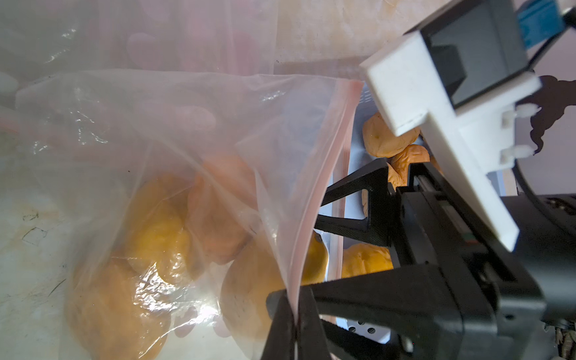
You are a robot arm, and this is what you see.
Q1. From this vantage point, how far off is the spot at (458,86)? Give it in cm. Roughly is fine. Digits only.
A1. 8

Q2. Range to the spot at (435,99)? Give it in cm. Roughly is fine. Digits only.
A2. 8

Q3. Find the distance between the spot at (145,3) and the camera. Give it in cm. Roughly is fine. Digits only.
A3. 22

Q4. the depth at the spot at (34,53)? Give it in cm. Roughly is fine. Digits only.
A4. 19

